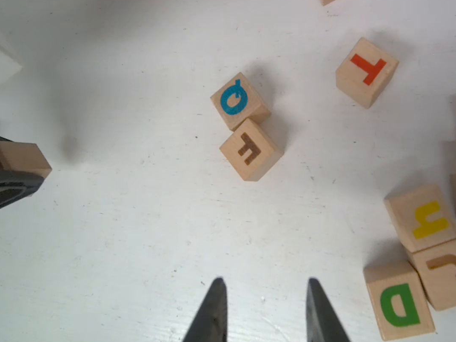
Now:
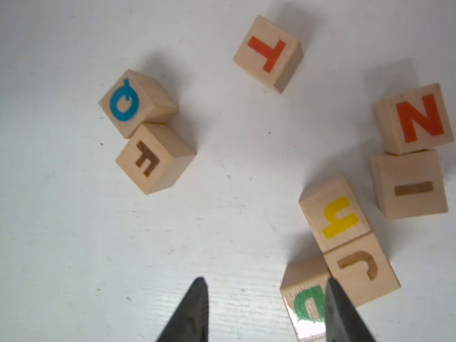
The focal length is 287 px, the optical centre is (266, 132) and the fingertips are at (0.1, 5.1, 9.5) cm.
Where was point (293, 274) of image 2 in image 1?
[373, 274]
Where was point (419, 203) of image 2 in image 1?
out of view
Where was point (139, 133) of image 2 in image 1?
[244, 126]
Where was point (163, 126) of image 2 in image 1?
[258, 125]
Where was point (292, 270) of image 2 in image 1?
[369, 272]
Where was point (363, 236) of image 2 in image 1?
[452, 241]
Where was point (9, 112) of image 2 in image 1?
[119, 101]
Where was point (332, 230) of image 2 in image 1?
[422, 232]
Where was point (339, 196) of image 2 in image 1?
[430, 200]
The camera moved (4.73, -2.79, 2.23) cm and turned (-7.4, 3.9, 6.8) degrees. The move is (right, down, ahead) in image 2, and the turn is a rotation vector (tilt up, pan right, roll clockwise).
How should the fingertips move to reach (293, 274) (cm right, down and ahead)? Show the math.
Same point in image 1: (373, 274)
Lens distortion: small
With the camera's turn undone = (373, 274) rotated by (7.4, -3.9, -6.8) degrees = (359, 217)
Shift in x = 359 - 293 = 66 px
Pixels from centre = 359 - 266 = 93 px
Depth = (focal length × move right - pixels from centre × move ahead) / shift = (287 × 4.73 - 93 × 2.23) / 66 = (1357.51 - 207.39) / 66 = 1150.12 / 66 = 17.4 cm
Right of the camera ≈ 1.6 cm
Down from the camera ≈ 8.1 cm
Offset = (right, down, depth) - fingertips = (1.6, 8.1, 17.4) - (0.1, 5.1, 9.5) = (1.5, 3.0, 7.9) cm
If I closed now, would that point be between the fingertips? no
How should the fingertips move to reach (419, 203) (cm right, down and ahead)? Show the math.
Same point in image 1: out of view, so can't triangulate
Depth by eye ≈ 14.5 cm
Right of the camera ≈ 7.8 cm
Down from the camera ≈ 3.4 cm
Offset = (right, down, depth) - fingertips = (7.8, 3.4, 14.5) - (0.1, 5.1, 9.5) = (7.7, -1.7, 5.0) cm
If I closed now, would that point be between the fingertips? no
